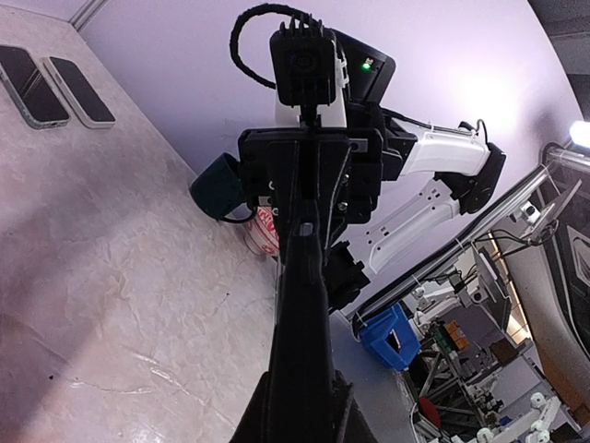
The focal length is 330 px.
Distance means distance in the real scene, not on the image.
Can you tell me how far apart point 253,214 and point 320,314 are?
51.5 cm

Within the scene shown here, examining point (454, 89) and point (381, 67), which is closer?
point (381, 67)

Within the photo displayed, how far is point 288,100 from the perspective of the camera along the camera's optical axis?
0.187 metres

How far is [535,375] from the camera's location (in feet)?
8.772

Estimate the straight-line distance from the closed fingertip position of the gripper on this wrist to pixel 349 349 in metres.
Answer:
0.644

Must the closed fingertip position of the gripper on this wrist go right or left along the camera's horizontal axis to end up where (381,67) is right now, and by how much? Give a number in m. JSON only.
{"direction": "right", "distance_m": 0.076}

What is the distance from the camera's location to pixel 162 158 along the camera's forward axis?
53.0 centimetres

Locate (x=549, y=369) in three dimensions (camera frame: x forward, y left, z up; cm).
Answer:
(352.5, -385.4, -223.4)

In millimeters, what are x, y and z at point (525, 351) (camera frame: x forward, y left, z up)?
(2917, -2667, -1493)

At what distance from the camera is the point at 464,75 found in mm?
630

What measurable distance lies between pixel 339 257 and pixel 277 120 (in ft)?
1.133

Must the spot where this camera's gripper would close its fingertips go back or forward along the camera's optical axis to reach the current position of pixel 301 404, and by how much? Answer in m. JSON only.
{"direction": "back", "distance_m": 0.044}

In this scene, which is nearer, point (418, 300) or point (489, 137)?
point (489, 137)

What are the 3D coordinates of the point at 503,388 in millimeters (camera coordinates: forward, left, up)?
(2800, -2326, -1853)

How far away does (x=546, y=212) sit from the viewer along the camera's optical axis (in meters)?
0.676

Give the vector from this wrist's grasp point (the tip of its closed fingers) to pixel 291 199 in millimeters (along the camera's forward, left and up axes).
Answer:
(88, 4, 63)

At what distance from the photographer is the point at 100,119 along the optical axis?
387 millimetres

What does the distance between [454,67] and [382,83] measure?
19.63 inches

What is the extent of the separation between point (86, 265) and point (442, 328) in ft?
13.501

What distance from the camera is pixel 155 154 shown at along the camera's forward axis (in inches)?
20.10

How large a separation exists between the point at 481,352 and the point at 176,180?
154.55 inches

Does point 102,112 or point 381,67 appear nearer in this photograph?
point 381,67

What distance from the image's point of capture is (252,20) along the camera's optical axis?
0.583 m

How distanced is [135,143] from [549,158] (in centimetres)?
96.3

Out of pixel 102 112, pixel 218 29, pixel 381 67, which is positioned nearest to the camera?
pixel 381 67

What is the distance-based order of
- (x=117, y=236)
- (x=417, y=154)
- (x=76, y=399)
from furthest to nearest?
(x=417, y=154) → (x=117, y=236) → (x=76, y=399)

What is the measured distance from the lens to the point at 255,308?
47.3cm
